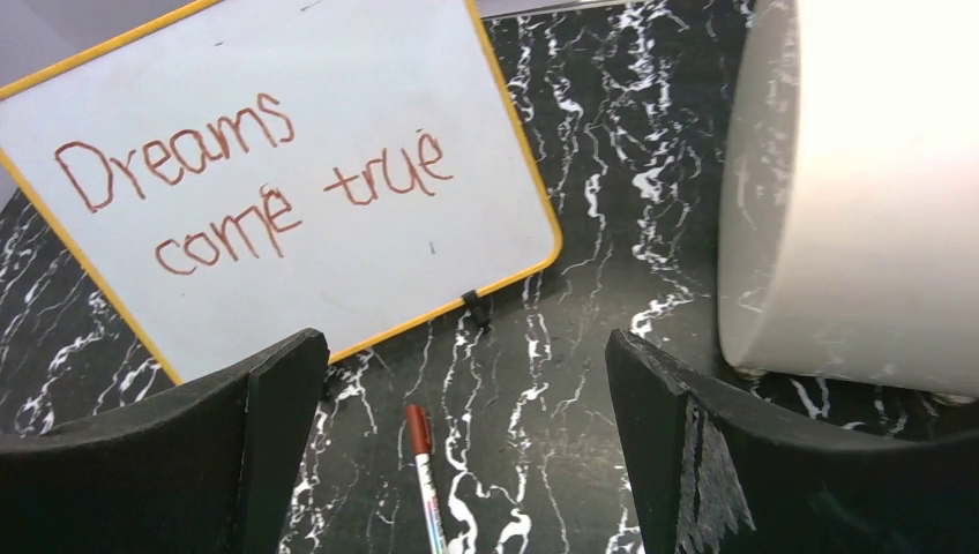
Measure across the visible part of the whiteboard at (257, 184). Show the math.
Real size ≈ 34.5 cm
Endpoints: (82, 263), (500, 77)
Size in pixels = √((500 − 82)² + (263 − 77)²) = 458 px
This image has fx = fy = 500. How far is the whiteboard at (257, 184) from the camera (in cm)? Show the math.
Distance from the camera = focal length × real size / size in pixels = 500 × 34.5 / 458 = 37.7 cm
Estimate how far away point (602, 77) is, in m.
0.563
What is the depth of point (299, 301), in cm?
40.9
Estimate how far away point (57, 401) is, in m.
0.509
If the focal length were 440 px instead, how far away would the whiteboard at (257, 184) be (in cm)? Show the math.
Distance from the camera = focal length × real size / size in pixels = 440 × 34.5 / 458 = 33.1 cm
